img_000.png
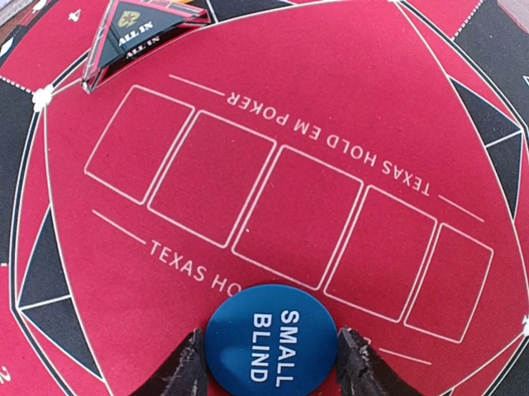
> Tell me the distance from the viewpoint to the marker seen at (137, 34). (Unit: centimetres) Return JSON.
{"answer_cm": 11.2}
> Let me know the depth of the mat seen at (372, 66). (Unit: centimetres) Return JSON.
{"answer_cm": 11.5}
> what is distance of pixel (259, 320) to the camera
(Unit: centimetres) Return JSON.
{"answer_cm": 9.2}
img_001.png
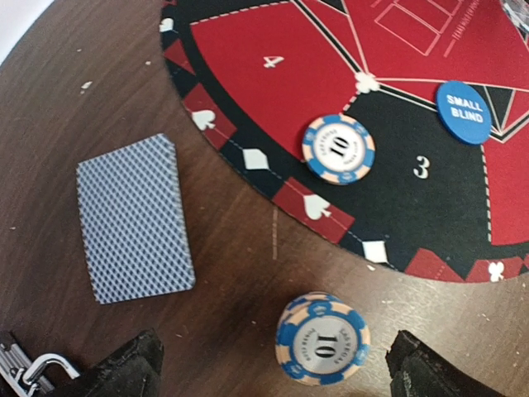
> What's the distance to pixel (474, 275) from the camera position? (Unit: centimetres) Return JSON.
{"answer_cm": 14.1}
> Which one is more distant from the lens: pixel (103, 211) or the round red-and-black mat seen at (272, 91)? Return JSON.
{"answer": "round red-and-black mat seen at (272, 91)"}
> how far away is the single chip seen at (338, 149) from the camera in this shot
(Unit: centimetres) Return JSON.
{"answer_cm": 14.7}
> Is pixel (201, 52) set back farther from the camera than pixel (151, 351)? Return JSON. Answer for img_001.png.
{"answer": true}
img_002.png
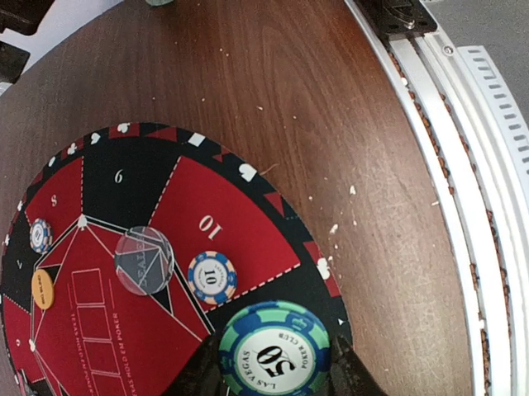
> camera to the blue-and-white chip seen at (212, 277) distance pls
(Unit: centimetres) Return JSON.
{"answer_cm": 20.7}
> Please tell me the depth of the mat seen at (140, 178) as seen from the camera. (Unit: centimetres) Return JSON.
{"answer_cm": 24.0}
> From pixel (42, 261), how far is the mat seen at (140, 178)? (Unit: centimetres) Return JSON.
{"answer_cm": 18.2}
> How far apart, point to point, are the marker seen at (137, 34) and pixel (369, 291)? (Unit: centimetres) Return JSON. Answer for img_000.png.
{"answer_cm": 15.6}
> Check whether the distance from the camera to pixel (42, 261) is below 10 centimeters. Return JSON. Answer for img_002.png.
{"answer": false}
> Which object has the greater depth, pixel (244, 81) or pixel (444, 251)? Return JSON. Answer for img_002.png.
{"answer": "pixel (244, 81)"}
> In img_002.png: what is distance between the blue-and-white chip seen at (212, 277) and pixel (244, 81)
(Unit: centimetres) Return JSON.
{"answer_cm": 17.5}
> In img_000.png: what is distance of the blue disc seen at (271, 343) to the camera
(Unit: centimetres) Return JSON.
{"answer_cm": 9.0}
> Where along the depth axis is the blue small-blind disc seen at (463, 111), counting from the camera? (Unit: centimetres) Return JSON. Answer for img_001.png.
{"answer_cm": 15.3}
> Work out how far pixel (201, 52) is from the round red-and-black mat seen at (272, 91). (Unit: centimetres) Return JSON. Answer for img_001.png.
{"answer_cm": 6.0}
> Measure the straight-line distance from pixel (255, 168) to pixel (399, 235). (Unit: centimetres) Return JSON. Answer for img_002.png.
{"answer_cm": 12.6}
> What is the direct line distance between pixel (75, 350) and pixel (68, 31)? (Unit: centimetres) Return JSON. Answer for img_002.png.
{"answer_cm": 49.8}
